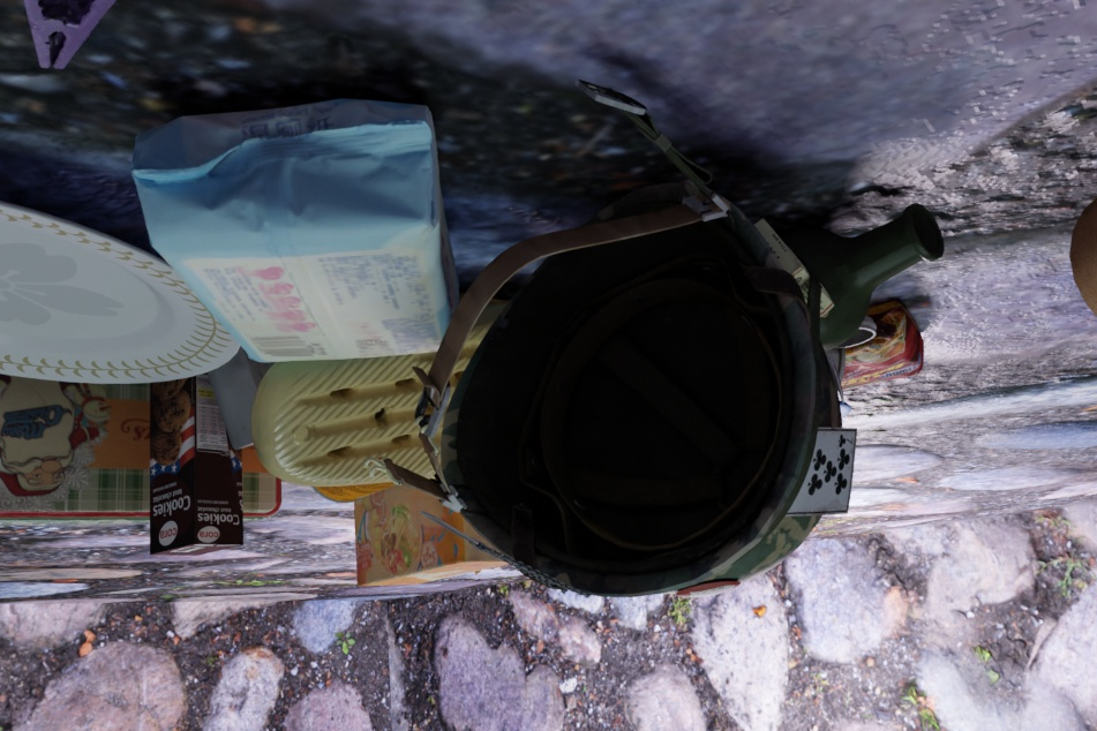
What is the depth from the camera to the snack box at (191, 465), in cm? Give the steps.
Edges: (192, 377), (197, 549)
Real size parallel to the image plane ~ 10.6 cm
Apparent size = sqrt((197 - 192)**2 + (549 - 377)**2) = 172 px
Focal length ~ 1060 px
Distance from the camera = focal length * real size / apparent size = 1060 * 10.6 / 172 = 65.3 cm
